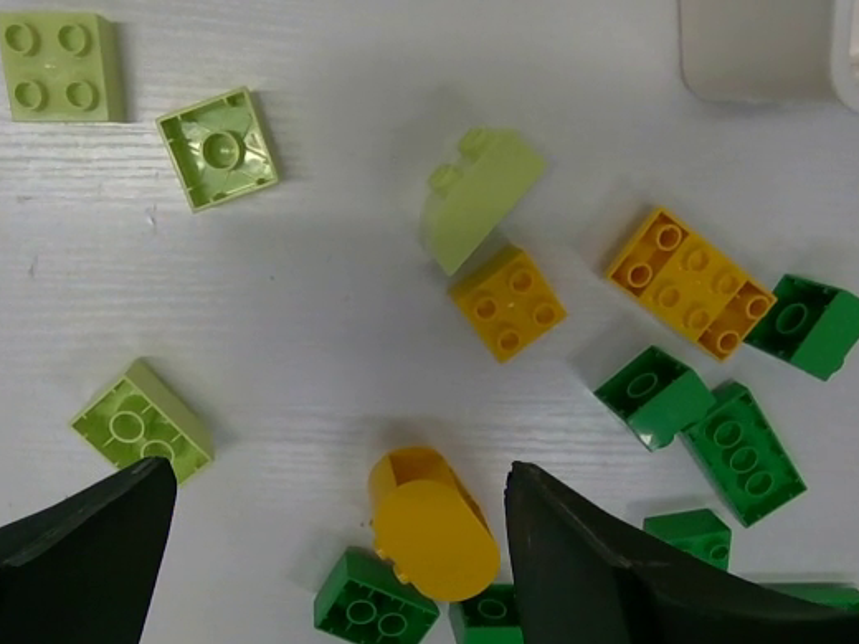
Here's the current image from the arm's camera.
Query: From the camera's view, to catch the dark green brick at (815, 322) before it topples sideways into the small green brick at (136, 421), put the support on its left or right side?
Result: left
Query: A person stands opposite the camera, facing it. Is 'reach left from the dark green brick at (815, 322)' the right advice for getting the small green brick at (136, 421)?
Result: no
